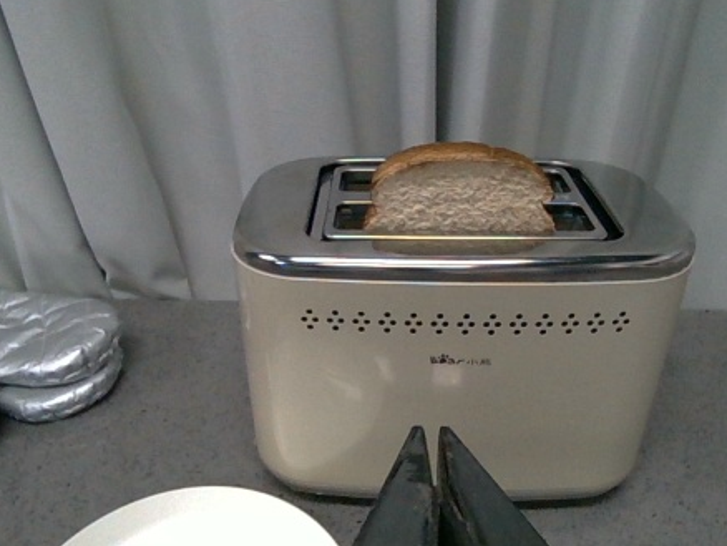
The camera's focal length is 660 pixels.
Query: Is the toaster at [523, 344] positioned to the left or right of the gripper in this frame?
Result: right
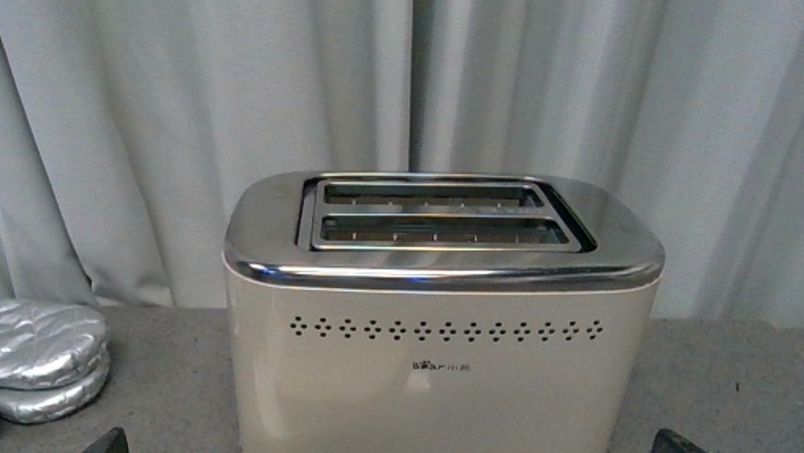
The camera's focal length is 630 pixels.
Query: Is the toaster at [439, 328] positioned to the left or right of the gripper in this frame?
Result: right
